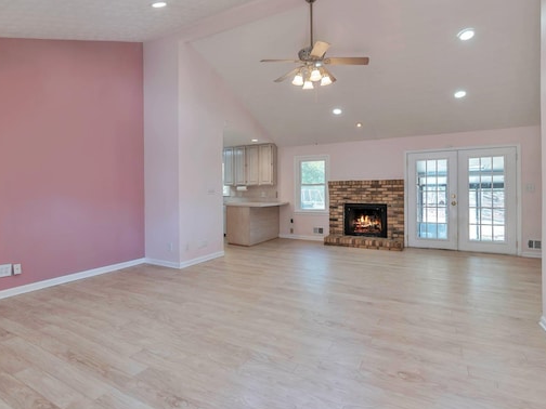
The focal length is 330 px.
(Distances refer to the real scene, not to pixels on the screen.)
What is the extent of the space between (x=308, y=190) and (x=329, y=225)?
96 centimetres

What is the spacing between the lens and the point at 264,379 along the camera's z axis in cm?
212

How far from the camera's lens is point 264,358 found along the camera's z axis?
236cm

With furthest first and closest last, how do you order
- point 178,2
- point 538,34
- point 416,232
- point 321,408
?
point 416,232 → point 538,34 → point 178,2 → point 321,408

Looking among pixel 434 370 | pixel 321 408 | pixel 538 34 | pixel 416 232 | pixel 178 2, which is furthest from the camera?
pixel 416 232

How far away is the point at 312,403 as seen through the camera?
6.25 ft

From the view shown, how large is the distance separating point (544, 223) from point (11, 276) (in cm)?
529

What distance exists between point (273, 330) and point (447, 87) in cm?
453

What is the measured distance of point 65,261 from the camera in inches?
160

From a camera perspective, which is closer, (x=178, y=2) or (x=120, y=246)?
(x=178, y=2)

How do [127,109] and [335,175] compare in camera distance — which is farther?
[335,175]

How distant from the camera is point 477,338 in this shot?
2758mm

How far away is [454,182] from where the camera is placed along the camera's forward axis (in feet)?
21.2

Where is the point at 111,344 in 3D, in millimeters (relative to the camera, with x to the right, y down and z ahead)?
(-1259, 1085, 2504)

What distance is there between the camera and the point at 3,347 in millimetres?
2399

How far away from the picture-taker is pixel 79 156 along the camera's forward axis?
415cm

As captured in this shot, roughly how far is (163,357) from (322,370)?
3.65 ft

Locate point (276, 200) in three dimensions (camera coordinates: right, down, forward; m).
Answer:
(0.07, -0.10, 8.14)

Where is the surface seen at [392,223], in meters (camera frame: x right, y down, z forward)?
(2.43, 0.38, 6.96)

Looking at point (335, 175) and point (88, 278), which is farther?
point (335, 175)

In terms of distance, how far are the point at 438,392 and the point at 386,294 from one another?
1822 mm

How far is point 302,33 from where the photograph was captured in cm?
442

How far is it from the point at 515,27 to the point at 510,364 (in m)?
3.78
